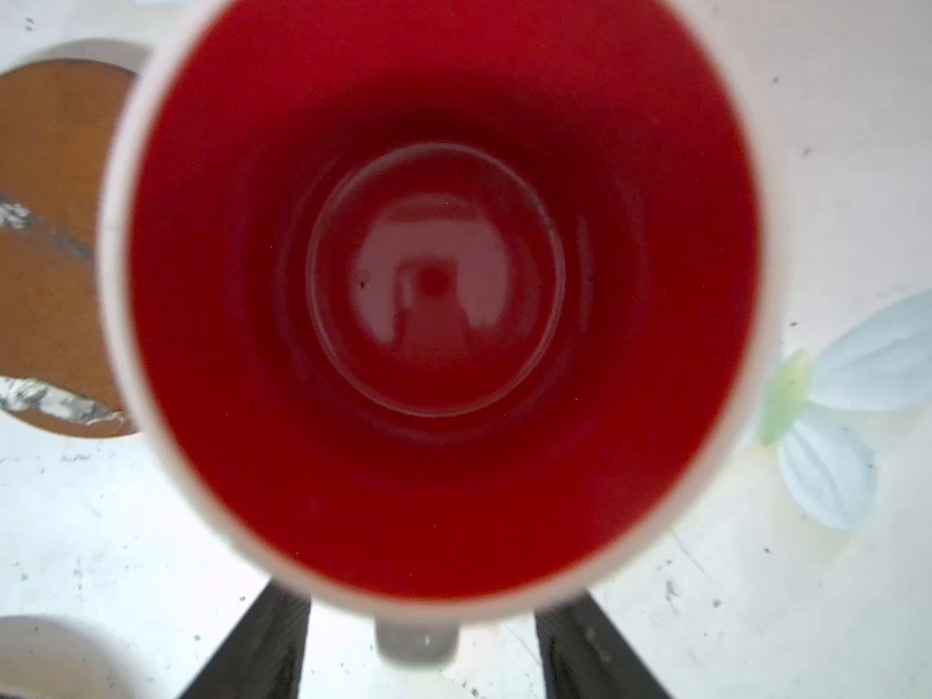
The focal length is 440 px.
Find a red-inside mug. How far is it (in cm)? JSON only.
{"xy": [441, 243], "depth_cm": 13.1}
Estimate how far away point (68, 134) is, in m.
0.131
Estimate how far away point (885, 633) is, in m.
0.156
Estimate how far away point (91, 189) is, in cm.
13.3
